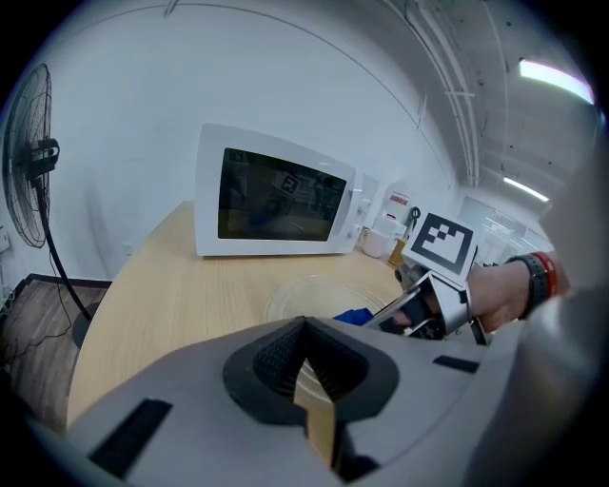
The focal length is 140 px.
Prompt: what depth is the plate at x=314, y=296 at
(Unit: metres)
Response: Approx. 0.266 metres

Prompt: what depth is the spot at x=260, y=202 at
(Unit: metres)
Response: Approx. 0.269 metres

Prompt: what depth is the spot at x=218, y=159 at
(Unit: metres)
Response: Approx. 0.195 metres

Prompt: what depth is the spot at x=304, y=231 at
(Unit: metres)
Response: Approx. 0.350 metres

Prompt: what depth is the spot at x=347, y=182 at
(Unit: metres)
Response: Approx. 0.329 metres

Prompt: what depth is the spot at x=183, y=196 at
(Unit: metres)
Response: Approx. 0.689 metres

